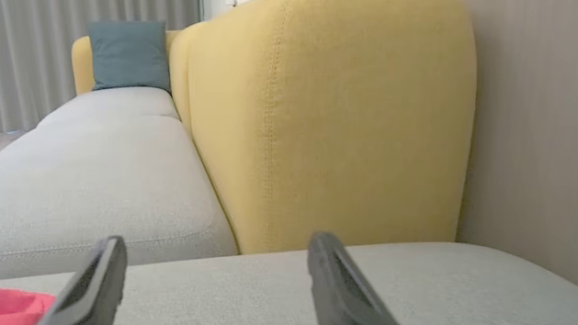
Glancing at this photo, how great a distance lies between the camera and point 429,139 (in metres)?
0.640

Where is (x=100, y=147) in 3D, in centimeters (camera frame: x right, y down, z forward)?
(-44.9, -3.9, 103.9)

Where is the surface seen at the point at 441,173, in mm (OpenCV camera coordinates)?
(204, 18, 661)

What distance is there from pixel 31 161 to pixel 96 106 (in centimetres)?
100.4

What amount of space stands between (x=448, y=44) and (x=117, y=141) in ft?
2.573

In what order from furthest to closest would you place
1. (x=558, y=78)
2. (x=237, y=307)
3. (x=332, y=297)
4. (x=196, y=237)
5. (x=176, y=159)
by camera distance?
(x=176, y=159) → (x=196, y=237) → (x=558, y=78) → (x=237, y=307) → (x=332, y=297)

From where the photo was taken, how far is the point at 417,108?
62.3 cm

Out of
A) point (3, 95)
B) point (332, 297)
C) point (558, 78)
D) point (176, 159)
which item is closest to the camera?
point (332, 297)

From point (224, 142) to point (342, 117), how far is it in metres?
0.278

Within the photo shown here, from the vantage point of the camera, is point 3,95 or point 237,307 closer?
point 237,307

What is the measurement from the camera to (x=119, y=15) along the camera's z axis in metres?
3.498

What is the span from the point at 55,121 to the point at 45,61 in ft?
7.282

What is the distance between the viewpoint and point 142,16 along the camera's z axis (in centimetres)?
355.6

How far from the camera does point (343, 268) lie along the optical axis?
0.097m

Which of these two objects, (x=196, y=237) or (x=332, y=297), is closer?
(x=332, y=297)

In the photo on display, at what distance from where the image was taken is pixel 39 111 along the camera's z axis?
135.30 inches

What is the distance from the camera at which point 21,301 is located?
0.914 ft

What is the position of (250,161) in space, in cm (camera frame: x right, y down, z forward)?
(-5.5, -0.2, 63.7)

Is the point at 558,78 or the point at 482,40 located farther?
the point at 482,40

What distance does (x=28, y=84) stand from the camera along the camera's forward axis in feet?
11.094

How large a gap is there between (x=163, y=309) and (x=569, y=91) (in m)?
0.493

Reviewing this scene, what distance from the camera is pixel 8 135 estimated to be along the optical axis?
3.305 m

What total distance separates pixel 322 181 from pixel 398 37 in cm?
19.6
